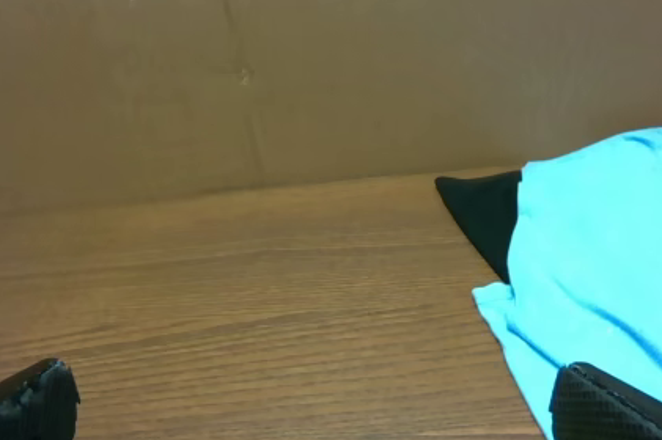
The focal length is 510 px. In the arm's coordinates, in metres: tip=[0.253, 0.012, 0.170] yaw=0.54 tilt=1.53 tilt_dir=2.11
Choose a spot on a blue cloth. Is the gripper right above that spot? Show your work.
Blue cloth: pixel (661, 289)
Spot straight below the gripper: below the picture
Gap right in the picture ≈ 0.227 m
Gap up in the picture ≈ 0.224 m
Picture right, in the arm's axes = (cos(yaw), sin(yaw)) = (cos(0.54), sin(0.54)) = (0.858, 0.514)
Picture up, in the arm's axes = (-sin(yaw), cos(yaw)) = (-0.514, 0.858)
Move = gap right × picture right + gap up × picture up = 0.227 × (0.858, 0.514) + 0.224 × (-0.514, 0.858) = (0.080, 0.309) m
Target = tip + move = (0.253, 0.012) + (0.080, 0.309) = (0.333, 0.321) m
Distance to move = √(0.080² + 0.309²) = 0.319 m
Lined up (within 0.02 m)? 0.319 ≥ 0.02, so no
